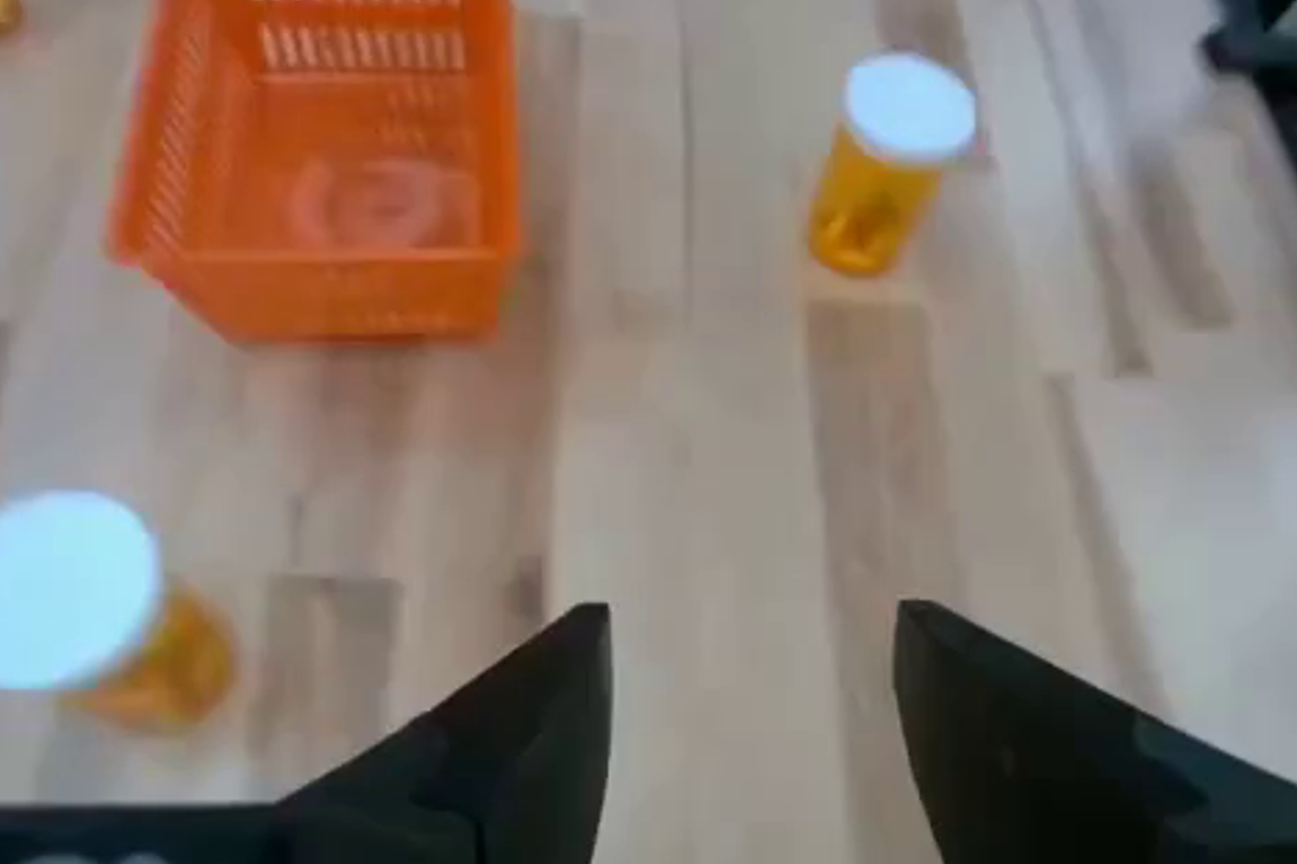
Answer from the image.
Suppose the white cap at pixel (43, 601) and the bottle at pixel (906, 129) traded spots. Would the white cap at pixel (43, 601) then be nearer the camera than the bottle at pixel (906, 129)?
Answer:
No.
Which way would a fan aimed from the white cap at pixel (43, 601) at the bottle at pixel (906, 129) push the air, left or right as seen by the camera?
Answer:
Right.
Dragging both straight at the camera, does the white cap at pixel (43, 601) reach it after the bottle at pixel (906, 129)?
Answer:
No.
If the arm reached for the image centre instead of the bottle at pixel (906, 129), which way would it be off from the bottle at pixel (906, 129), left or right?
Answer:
Left.
